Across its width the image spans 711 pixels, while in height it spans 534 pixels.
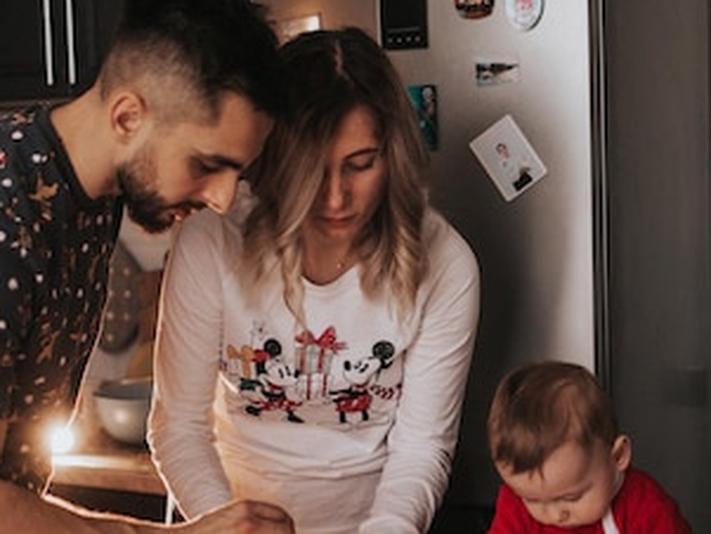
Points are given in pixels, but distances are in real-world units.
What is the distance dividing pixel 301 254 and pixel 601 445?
18.8 inches

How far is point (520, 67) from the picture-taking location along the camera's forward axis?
252cm

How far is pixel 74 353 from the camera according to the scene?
68.6 inches

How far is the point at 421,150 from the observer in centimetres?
205

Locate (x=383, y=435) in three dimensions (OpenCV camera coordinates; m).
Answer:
(0.04, 0.24, 2.10)

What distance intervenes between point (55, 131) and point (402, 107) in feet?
1.84

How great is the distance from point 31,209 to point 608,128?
123 cm

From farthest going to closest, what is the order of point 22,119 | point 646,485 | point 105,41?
point 105,41, point 646,485, point 22,119

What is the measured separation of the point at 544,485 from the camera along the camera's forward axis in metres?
1.89

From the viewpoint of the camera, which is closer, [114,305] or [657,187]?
[657,187]

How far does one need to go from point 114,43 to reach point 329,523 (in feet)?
2.62

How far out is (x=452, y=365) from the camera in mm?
2082

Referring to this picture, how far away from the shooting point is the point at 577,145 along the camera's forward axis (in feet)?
8.17

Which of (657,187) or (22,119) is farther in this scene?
(657,187)

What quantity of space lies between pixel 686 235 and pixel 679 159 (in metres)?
0.15

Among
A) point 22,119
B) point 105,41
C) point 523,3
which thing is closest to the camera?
point 22,119

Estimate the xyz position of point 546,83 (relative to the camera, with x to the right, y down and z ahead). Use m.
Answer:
(0.32, -0.31, 2.50)

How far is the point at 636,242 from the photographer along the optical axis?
2652mm

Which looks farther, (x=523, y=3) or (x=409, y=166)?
(x=523, y=3)

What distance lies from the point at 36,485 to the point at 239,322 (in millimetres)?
401

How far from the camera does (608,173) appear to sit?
8.30 feet

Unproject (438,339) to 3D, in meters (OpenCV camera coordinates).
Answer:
(0.11, 0.10, 2.08)

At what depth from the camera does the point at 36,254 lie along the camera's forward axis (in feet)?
5.13
